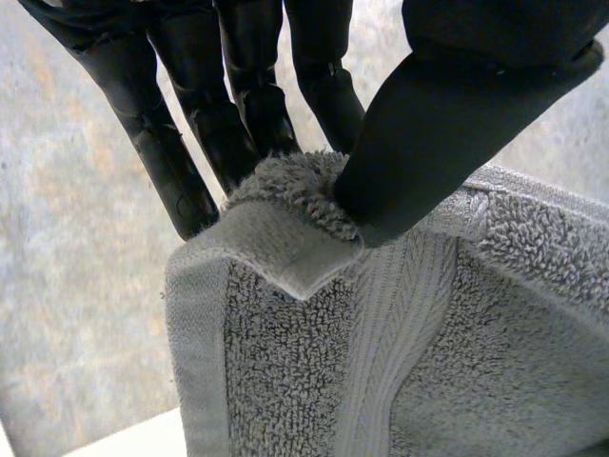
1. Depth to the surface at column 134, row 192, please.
62.2 cm
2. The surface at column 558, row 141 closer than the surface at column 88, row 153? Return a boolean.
false
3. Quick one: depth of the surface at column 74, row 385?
60.4 cm
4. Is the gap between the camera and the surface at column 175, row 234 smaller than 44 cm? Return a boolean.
false
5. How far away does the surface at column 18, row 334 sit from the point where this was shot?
58.8 cm
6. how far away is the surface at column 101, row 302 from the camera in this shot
61.3 cm
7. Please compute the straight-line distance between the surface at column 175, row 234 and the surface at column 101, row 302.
16.2 cm
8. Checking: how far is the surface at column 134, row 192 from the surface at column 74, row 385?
32.9 cm
